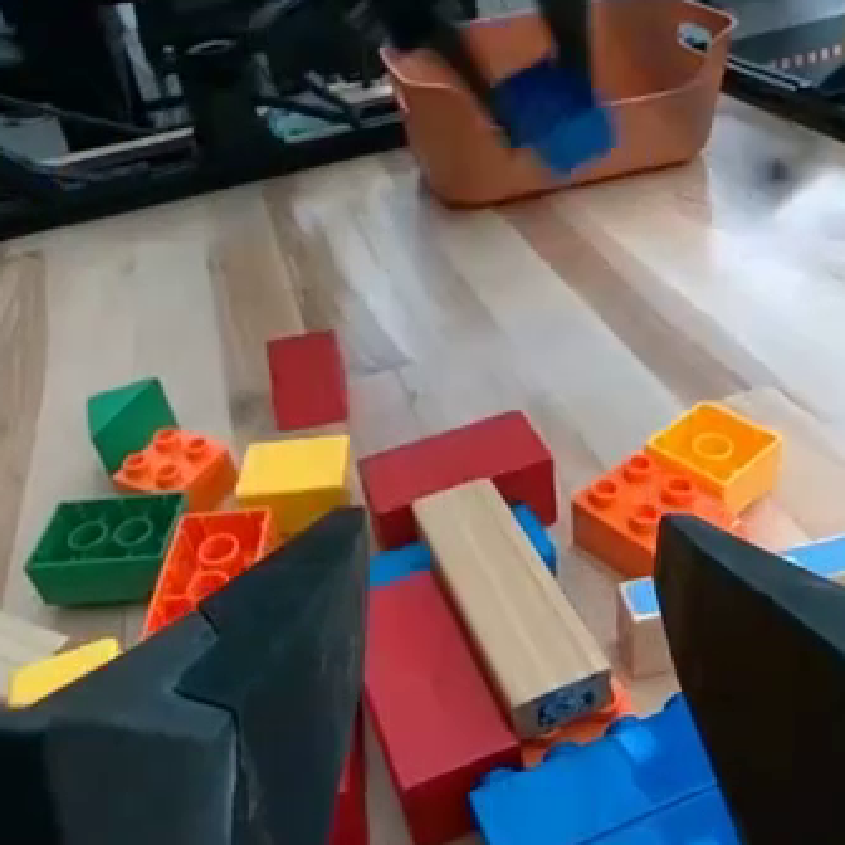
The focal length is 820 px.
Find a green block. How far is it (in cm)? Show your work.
Location: (96, 554)
Edges: (27, 558), (167, 546)
Span in the image = √((167 - 27)² + (558 - 546)²) = 141 px
Real span ≈ 4.6 cm
Depth = focal length · real span / span in the image = 820 · 4.6 / 141 = 26.8 cm
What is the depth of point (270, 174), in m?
0.601
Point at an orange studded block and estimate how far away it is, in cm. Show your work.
Location: (645, 489)
Edges: (580, 545), (697, 488)
Span in the image = √((697 - 580)² + (545 - 488)²) = 130 px
Real span ≈ 4.1 cm
Depth = focal length · real span / span in the image = 820 · 4.1 / 130 = 25.9 cm
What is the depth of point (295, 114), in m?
0.630
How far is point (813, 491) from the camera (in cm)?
27.6
